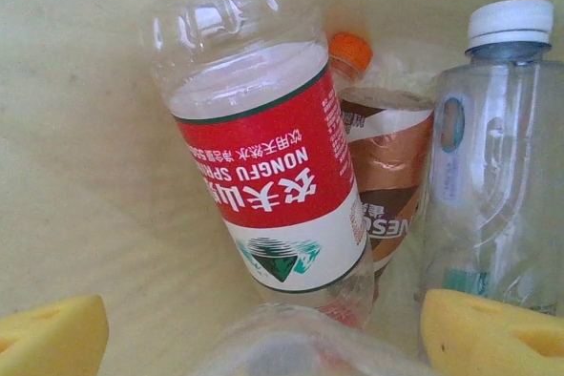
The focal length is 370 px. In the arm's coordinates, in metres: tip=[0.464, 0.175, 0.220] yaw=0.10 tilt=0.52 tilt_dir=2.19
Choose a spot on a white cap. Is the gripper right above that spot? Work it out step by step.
White cap: pixel (518, 20)
Spot straight below the gripper: (301, 260)
Gap right in the image ≈ 0.085 m
Gap up in the image ≈ 0.094 m
Image right, in the arm's axes = (cos(yaw), sin(yaw)) = (cos(0.10), sin(0.10)) = (0.995, 0.100)
Image up, in the arm's axes = (-sin(yaw), cos(yaw)) = (-0.100, 0.995)
Move = gap right · image right + gap up · image up = 0.085 · (0.995, 0.100) + 0.094 · (-0.100, 0.995) = (0.075, 0.102) m
Goal = tip + move = (0.464, 0.175) + (0.075, 0.102) = (0.539, 0.277) m
Length of the move = √(0.075² + 0.102²) = 0.127 m
Lined up (within 0.02 m)? 0.127 ≥ 0.02, so no
